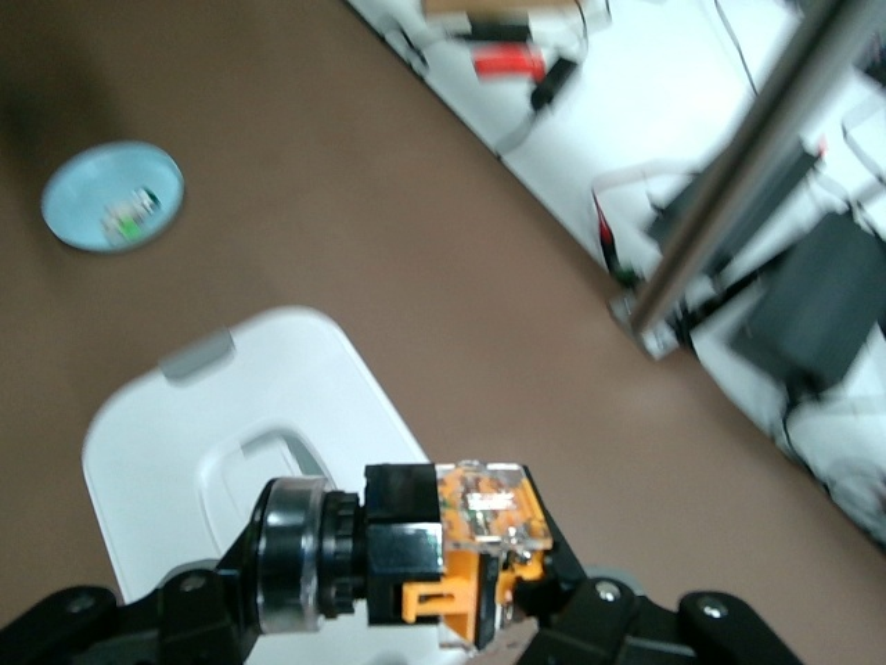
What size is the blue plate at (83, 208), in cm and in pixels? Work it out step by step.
True size ≈ 18.7 cm
Edge pixels: (45, 220), (181, 175)
Apparent size = √((181 - 45)² + (220 - 175)²) = 143 px
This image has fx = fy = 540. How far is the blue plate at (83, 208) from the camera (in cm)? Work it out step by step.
Depth = focal length · true size / apparent size = 540 · 18.7 / 143 = 70.6 cm
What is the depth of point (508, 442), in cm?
59.5
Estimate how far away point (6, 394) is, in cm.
61.9
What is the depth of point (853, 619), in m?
0.514
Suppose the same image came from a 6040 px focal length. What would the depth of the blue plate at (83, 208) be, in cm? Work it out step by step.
Depth = focal length · true size / apparent size = 6040 · 18.7 / 143 = 789.8 cm
